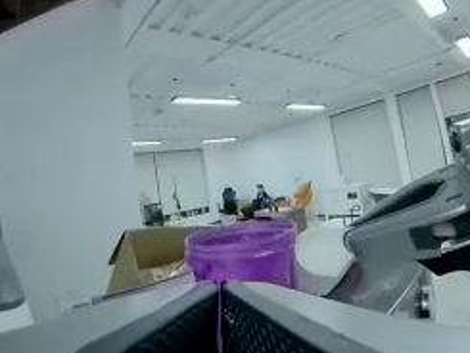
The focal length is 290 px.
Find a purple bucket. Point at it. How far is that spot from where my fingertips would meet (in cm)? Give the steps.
Where the fingertips would meet: pixel (234, 268), depth: about 11.0 cm
Purple bucket: pixel (259, 248), depth: about 35.2 cm
Forward = object depth - fingertip depth = 35.2 - 11.0 = 24.2 cm
Right of the fingertips: about 4.9 cm
Down from the fingertips: about 9.0 cm
Total distance = sqrt(forward^2 + right^2 + down^2) = sqrt(24.2^2 + 4.9^2 + 9.0^2) = 26.3 cm
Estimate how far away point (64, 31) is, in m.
1.483
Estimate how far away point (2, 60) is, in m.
1.257
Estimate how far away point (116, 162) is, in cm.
164.7
